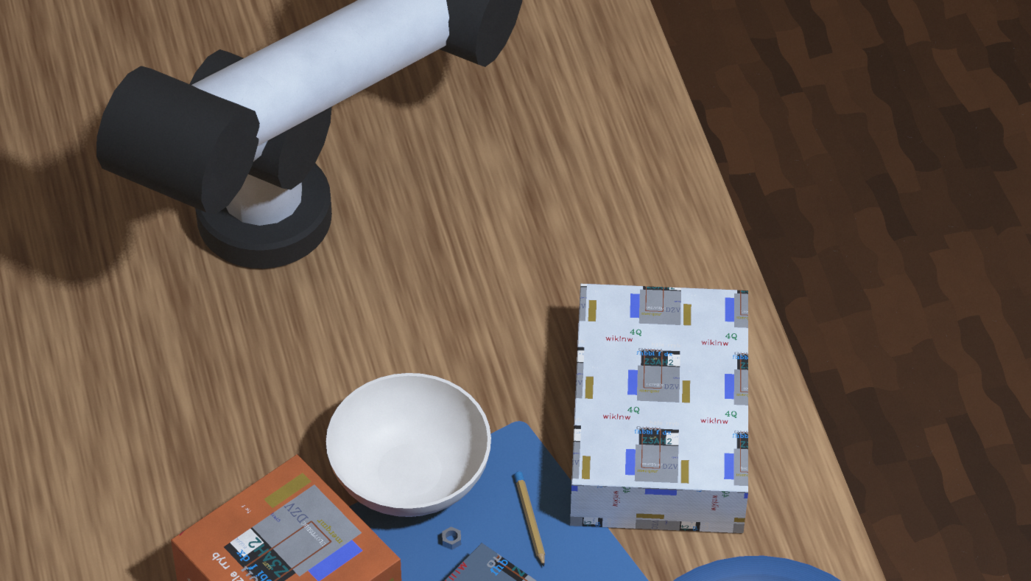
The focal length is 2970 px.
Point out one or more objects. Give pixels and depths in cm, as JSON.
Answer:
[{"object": "pencil", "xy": [529, 516], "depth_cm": 258.1}, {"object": "bowl", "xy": [409, 444], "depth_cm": 263.1}]

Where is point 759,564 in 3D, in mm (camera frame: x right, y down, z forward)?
(209, 234, 2540)

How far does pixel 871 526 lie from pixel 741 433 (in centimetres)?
94.1

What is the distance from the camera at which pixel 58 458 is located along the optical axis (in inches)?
103.38

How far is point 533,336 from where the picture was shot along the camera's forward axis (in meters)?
2.71

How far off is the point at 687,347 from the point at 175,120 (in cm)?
49.3

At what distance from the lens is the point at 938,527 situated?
346.6 centimetres

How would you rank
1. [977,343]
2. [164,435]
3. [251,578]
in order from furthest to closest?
[977,343], [164,435], [251,578]

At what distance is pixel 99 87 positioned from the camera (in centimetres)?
289.5

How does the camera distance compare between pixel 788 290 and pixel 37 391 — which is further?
pixel 788 290

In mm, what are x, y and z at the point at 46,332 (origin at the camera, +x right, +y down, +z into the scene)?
(-428, 38, 2711)

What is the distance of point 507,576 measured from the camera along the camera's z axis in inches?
99.18

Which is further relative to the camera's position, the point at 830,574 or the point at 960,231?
the point at 960,231

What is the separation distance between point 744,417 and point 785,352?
5.71 inches

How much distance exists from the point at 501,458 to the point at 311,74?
377 mm

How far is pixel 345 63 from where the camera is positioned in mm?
2616

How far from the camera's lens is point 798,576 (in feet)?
8.31

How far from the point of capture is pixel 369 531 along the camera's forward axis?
98.18 inches
